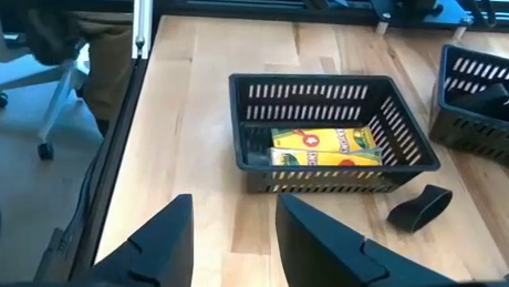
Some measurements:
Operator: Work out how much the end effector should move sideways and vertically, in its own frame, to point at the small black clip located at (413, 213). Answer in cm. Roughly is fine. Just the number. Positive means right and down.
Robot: +15, +9
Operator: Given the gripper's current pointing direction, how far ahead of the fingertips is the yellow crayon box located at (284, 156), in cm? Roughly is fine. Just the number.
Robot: 18
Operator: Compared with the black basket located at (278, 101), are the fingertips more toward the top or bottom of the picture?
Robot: bottom
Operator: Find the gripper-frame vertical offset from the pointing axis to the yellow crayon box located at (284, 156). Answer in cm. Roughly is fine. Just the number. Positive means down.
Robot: +6
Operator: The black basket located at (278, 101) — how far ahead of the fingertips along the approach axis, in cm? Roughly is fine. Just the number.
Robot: 25
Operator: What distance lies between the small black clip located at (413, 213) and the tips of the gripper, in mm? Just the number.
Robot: 231
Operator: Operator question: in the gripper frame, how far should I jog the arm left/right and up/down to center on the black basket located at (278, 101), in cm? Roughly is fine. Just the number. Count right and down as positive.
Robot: +6, +3
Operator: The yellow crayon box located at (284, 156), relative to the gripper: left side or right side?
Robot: right
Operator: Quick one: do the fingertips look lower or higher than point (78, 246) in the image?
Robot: higher
